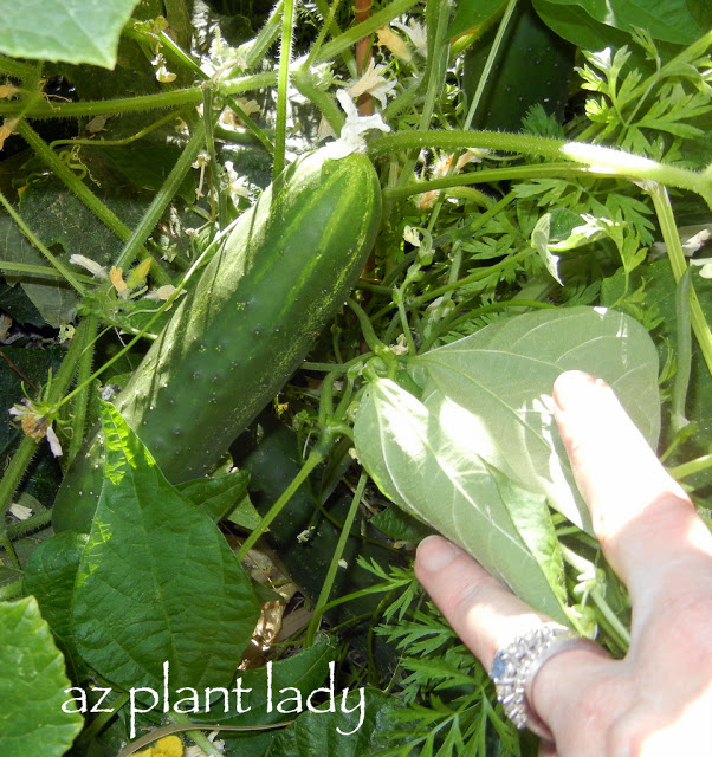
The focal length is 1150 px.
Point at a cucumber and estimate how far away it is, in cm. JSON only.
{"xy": [241, 324], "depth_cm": 41.6}
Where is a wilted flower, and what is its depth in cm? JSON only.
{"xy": [353, 129], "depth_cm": 39.8}
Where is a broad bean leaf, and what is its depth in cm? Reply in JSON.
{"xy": [156, 578], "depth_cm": 40.9}
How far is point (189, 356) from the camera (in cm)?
42.8
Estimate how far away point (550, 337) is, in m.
0.402
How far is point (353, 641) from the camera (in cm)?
54.6
